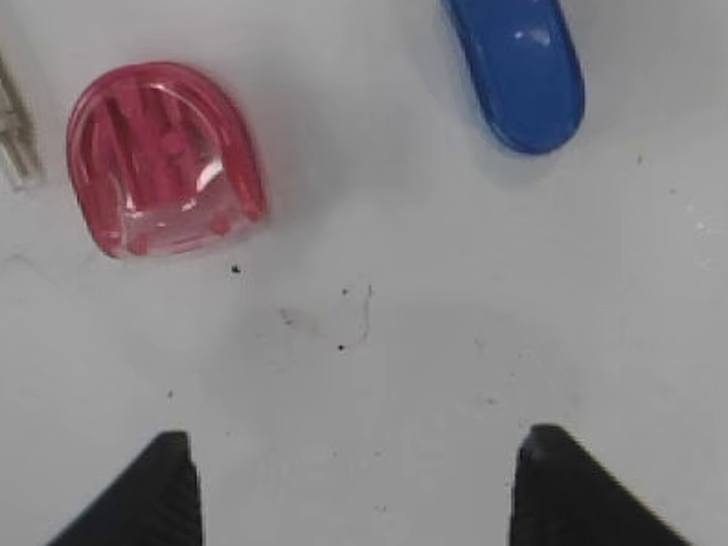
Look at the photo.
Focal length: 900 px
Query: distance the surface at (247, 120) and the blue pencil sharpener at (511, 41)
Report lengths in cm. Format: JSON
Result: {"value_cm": 6.6}
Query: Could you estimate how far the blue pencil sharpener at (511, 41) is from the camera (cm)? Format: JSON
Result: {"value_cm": 16.2}
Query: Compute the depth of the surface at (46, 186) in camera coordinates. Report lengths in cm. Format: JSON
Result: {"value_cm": 20.6}
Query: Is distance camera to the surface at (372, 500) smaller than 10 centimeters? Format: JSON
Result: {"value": false}
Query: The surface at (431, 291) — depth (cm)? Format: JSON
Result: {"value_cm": 21.0}
